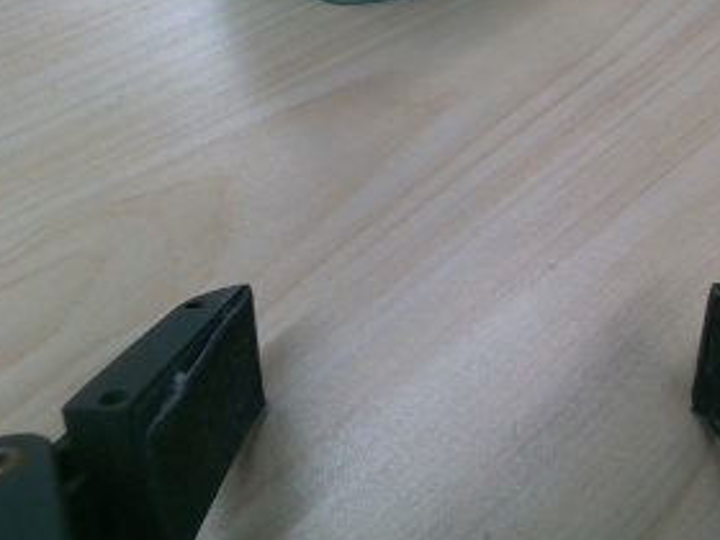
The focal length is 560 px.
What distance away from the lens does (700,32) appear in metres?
0.14

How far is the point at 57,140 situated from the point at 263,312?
0.07 meters

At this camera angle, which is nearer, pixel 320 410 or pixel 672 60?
pixel 320 410

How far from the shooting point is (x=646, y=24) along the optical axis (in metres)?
0.15

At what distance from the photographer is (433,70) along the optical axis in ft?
0.47

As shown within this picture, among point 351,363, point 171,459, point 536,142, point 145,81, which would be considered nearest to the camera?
point 171,459

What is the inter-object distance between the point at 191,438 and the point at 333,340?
0.04 meters

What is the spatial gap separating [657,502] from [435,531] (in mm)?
38

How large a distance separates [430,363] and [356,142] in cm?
5.8

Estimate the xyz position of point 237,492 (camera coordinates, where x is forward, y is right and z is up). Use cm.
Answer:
(10.0, -2.1, -3.9)

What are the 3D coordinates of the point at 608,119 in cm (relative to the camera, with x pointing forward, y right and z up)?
(13.2, 6.1, 3.7)

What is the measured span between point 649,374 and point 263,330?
76mm

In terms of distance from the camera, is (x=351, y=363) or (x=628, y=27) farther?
(x=628, y=27)

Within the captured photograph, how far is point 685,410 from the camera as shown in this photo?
0.10 metres

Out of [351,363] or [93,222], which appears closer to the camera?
[351,363]

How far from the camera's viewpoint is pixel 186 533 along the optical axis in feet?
0.23

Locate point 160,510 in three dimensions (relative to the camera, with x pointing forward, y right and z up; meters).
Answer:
(0.065, -0.022, -0.027)

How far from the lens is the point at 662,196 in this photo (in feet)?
0.39

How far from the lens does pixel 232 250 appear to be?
4.88 inches

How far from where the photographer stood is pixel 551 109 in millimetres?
135

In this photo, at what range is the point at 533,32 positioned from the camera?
0.15 metres

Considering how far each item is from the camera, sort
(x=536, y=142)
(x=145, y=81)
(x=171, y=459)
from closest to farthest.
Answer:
(x=171, y=459), (x=536, y=142), (x=145, y=81)

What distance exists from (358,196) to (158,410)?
0.240 feet
